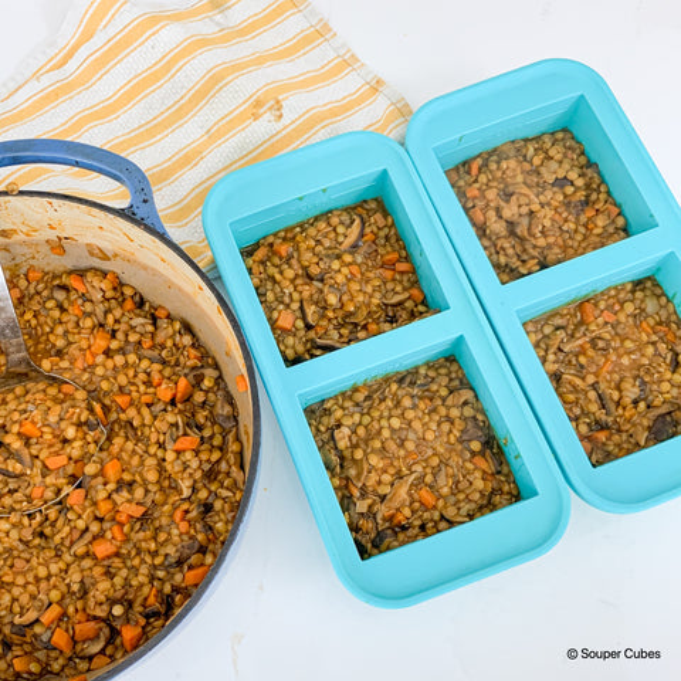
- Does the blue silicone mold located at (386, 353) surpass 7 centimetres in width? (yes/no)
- Yes
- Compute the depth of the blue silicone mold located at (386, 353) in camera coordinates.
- 64.8 centimetres
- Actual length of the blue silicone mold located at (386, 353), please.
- 26.5 centimetres
